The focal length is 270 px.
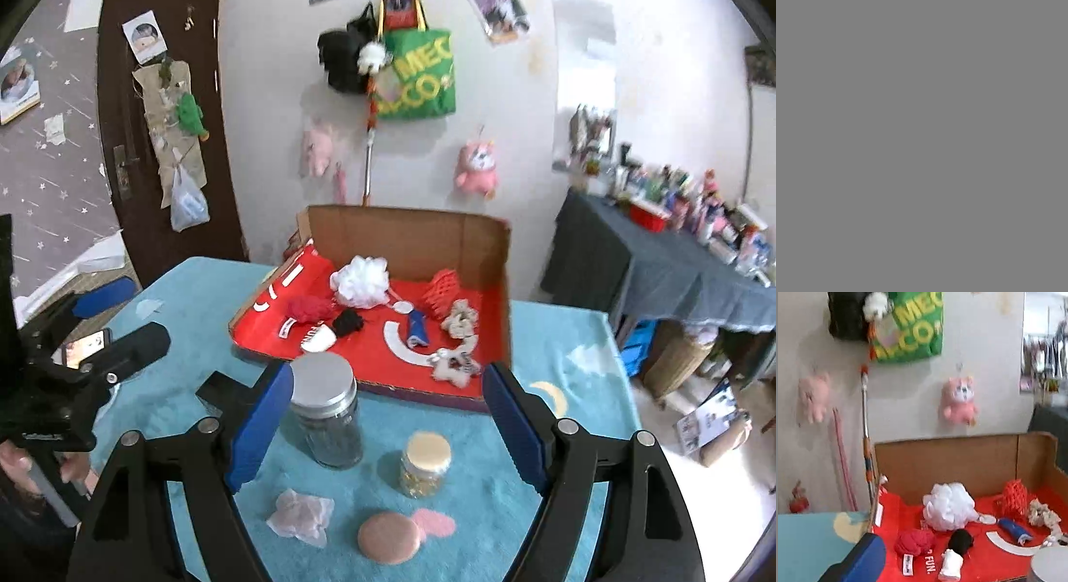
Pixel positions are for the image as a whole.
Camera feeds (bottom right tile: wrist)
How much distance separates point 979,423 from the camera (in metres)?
1.440

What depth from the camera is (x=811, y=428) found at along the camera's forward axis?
1.416 metres

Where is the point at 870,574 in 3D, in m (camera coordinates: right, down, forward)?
(-0.024, 0.053, 0.097)

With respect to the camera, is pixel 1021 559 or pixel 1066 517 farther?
pixel 1066 517

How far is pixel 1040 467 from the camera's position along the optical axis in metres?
0.532

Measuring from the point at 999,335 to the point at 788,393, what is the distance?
46.40 inches

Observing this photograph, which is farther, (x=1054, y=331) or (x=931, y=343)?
(x=1054, y=331)

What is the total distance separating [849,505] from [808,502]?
10.83 inches

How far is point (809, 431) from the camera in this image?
1423mm

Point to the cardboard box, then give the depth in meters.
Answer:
(990, 465), 0.530 meters

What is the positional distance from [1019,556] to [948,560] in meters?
0.115

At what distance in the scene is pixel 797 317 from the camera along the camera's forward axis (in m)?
1.243

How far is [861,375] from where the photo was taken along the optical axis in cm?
132.8

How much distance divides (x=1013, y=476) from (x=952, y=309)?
40.77 inches

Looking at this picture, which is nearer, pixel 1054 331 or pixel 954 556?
pixel 954 556

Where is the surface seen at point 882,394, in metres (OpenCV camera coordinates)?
(-0.217, -0.216, 1.381)

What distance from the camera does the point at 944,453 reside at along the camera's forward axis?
51.8 cm

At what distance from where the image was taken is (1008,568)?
34.5 centimetres
